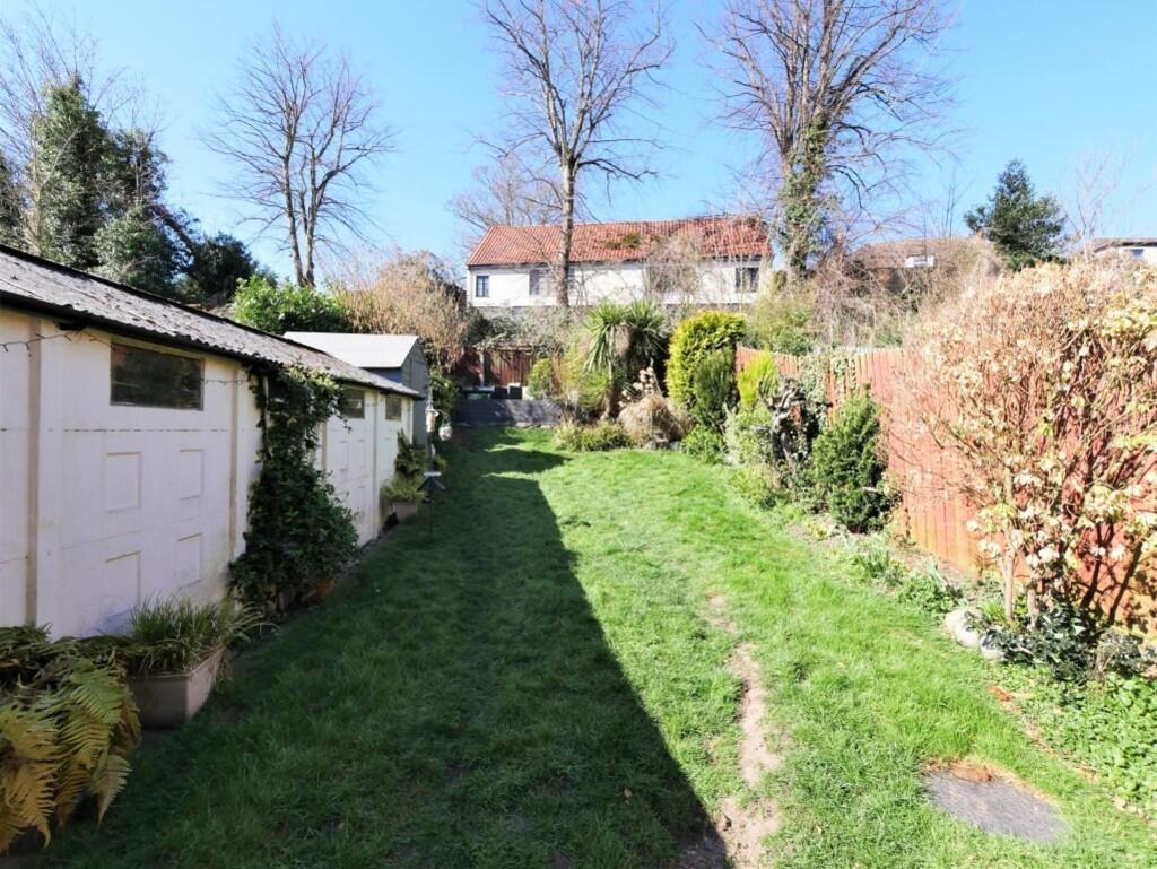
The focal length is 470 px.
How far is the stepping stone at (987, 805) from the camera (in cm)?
180.0
